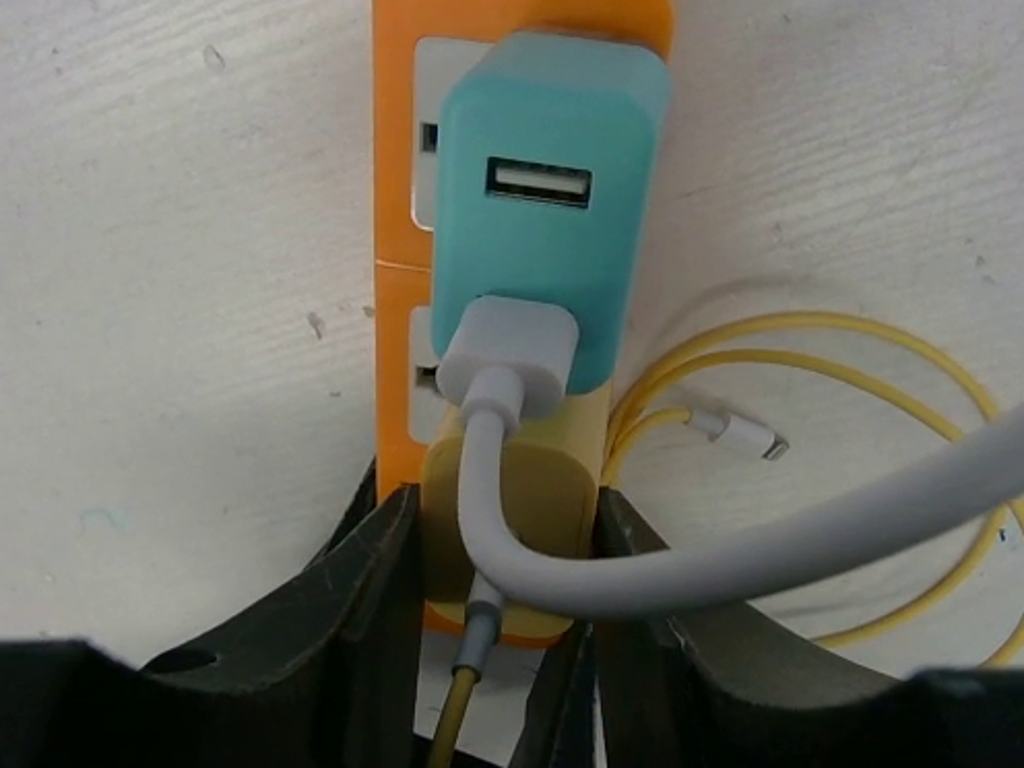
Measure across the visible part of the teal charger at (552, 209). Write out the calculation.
True size ≈ 2.6 cm
Edges: (439, 187), (640, 226)
Apparent size = √((640 − 439)² + (226 − 187)²) = 205 px
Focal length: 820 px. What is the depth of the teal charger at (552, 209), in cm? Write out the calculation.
Distance = focal length × true size / apparent size = 820 × 2.6 / 205 = 10.4 cm
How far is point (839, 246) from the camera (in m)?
0.179
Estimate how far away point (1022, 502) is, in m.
0.204
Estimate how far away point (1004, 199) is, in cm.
16.9
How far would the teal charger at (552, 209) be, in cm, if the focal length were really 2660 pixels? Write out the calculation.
Distance = focal length × true size / apparent size = 2660 × 2.6 / 205 = 33.7 cm
